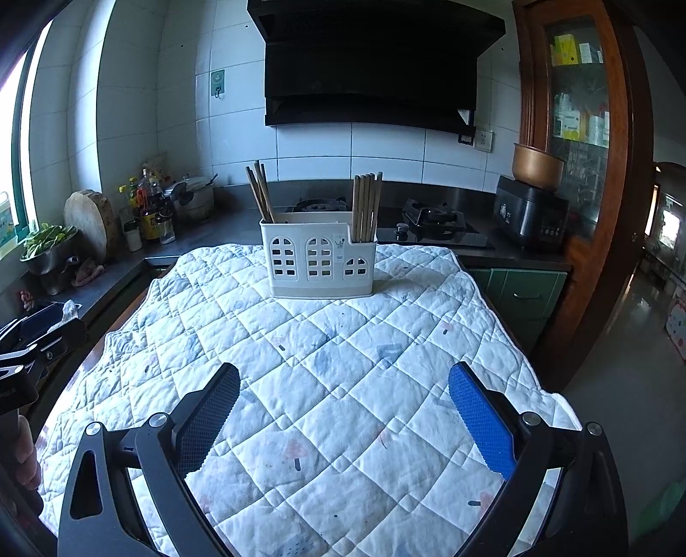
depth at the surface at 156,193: 76.8 cm
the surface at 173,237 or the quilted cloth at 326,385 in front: The quilted cloth at 326,385
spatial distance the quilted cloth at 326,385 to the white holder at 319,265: 20.8 cm
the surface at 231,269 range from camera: 57.6 cm
